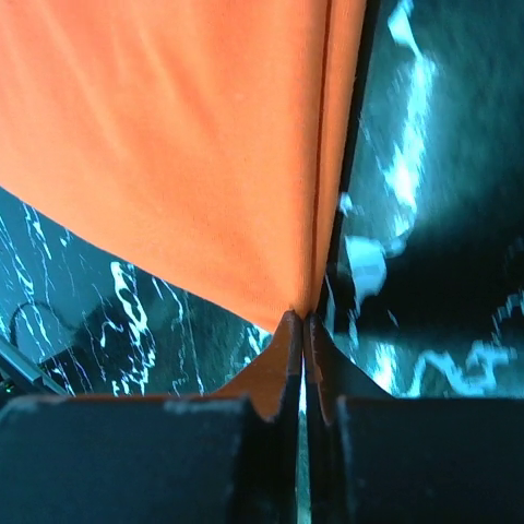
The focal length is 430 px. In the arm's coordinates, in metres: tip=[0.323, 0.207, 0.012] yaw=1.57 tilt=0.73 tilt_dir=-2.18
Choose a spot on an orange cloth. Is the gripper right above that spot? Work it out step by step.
Orange cloth: at (174, 130)
Where the gripper would land: (311, 315)
Error right in the picture ≈ -0.051 m
Error up in the picture ≈ 0.060 m
Picture right, in the arm's axes = (cos(yaw), sin(yaw)) = (cos(1.57), sin(1.57)) = (0.001, 1.000)
Picture up, in the arm's axes = (-sin(yaw), cos(yaw)) = (-1.000, 0.001)
Move = error right × picture right + error up × picture up = -0.051 × (0.001, 1.000) + 0.060 × (-1.000, 0.001) = (-0.060, -0.051) m
Goal = tip + move = (0.323, 0.207) + (-0.060, -0.051) = (0.263, 0.156) m
Distance to move = √((-0.060)² + (-0.051)²) = 0.079 m
Lined up (within 0.02 m)? 0.079 ≥ 0.02, so no
